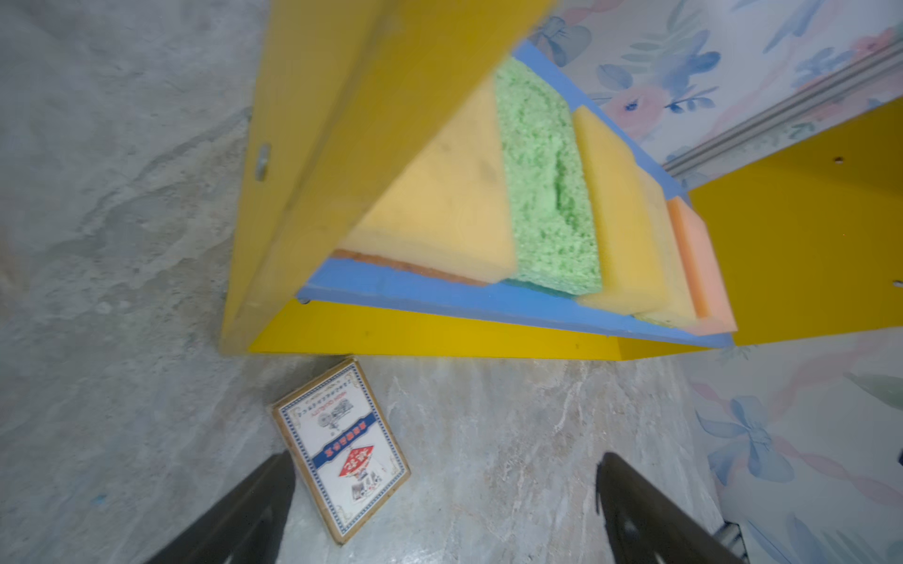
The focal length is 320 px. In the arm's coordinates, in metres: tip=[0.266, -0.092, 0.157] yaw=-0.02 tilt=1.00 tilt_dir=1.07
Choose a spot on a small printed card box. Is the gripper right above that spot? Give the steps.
Small printed card box: at (349, 459)
Going straight down, the gripper lands at: (315, 449)
Error right in the picture ~ 0.023 m
Error up in the picture ~ -0.007 m
Picture right, in the arm's axes = (cos(yaw), sin(yaw)) = (cos(-0.02), sin(-0.02)) = (1.000, -0.020)
Picture up, in the arm's axes = (-sin(yaw), cos(yaw)) = (0.020, 1.000)
Move = error right * picture right + error up * picture up = 0.023 * (1.000, -0.020) + (-0.007) * (0.020, 1.000) = (0.023, -0.007) m
New position = tip + move = (0.266, -0.092) + (0.023, -0.007) = (0.289, -0.099) m
Distance to move = sqrt(0.023**2 + (-0.007)**2) = 0.024 m
Lined up (within 0.02 m)? 0.024 >= 0.02, so no
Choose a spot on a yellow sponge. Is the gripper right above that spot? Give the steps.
Yellow sponge: at (635, 286)
Going straight down, the gripper lands at: (315, 449)
Error right in the picture ~ 0.116 m
Error up in the picture ~ 0.076 m
Picture right, in the arm's axes = (cos(yaw), sin(yaw)) = (cos(-0.02), sin(-0.02)) = (1.000, -0.020)
Picture up, in the arm's axes = (-sin(yaw), cos(yaw)) = (0.020, 1.000)
Move = error right * picture right + error up * picture up = 0.116 * (1.000, -0.020) + 0.076 * (0.020, 1.000) = (0.118, 0.074) m
New position = tip + move = (0.266, -0.092) + (0.118, 0.074) = (0.384, -0.018) m
Distance to move = sqrt(0.118**2 + 0.074**2) = 0.139 m
Lined up (within 0.02 m)? 0.139 >= 0.02, so no
